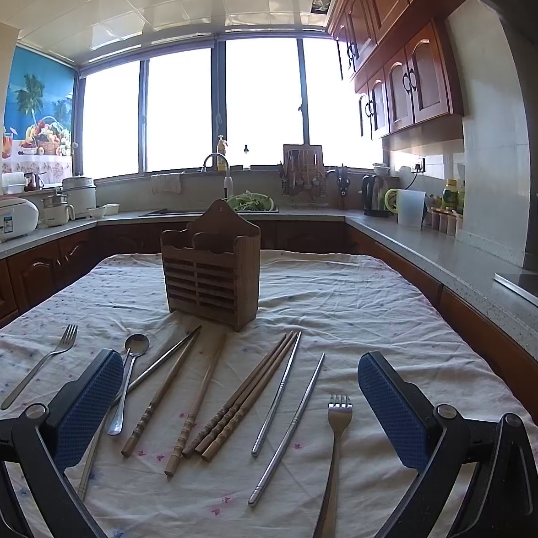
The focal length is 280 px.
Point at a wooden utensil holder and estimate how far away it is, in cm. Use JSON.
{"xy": [211, 263], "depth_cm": 40.1}
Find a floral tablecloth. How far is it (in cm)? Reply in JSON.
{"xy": [347, 303], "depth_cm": 48.0}
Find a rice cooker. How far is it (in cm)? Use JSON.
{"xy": [7, 220], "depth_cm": 101.4}
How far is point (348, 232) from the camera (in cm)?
130.3
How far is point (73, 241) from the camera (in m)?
1.33
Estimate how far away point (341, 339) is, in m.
0.37
